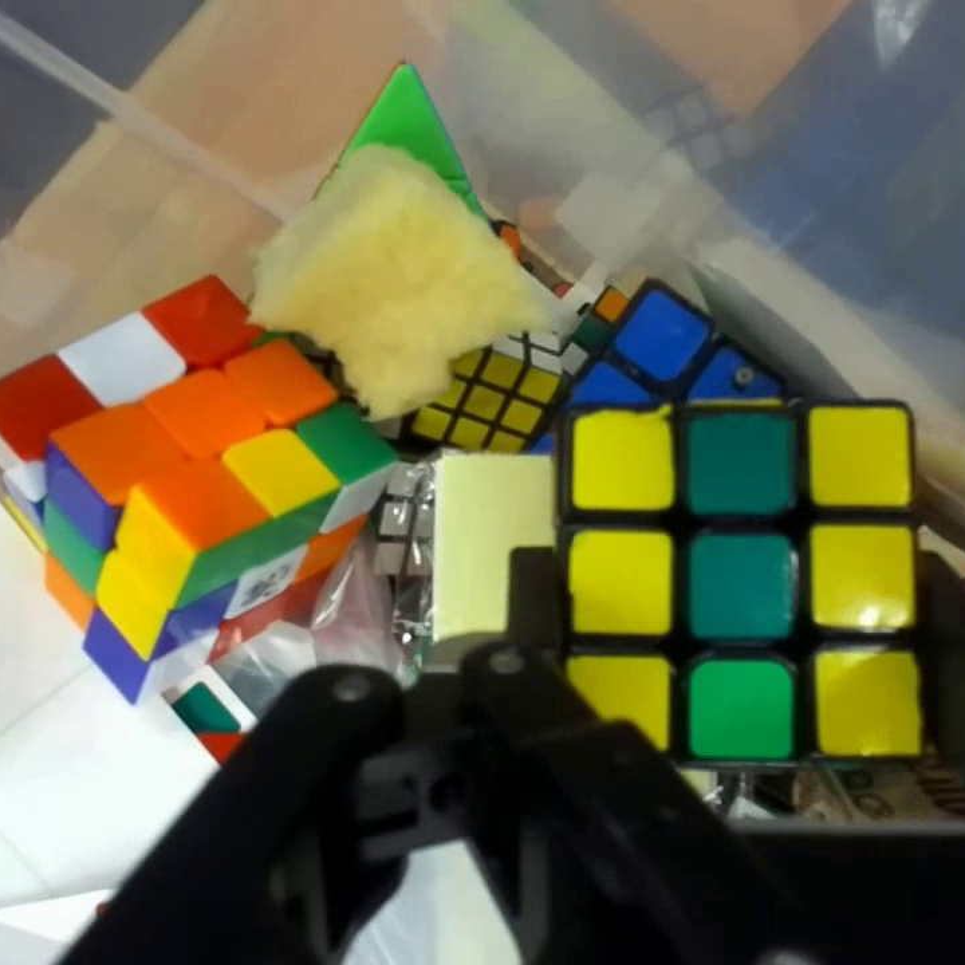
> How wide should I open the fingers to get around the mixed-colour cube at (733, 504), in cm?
Best guess: 5.3 centimeters.
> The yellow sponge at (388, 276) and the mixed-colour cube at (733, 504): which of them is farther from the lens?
The yellow sponge is deeper.
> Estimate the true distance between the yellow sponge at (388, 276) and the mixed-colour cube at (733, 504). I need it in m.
0.081 meters or so.
